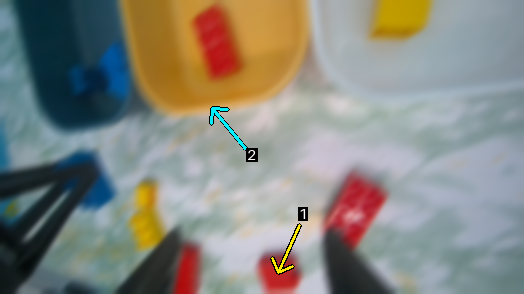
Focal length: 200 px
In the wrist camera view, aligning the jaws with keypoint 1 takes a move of 34 mm to the right and 153 mm down.
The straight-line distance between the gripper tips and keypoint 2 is 104 mm.
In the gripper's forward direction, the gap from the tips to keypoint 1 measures 71 mm.
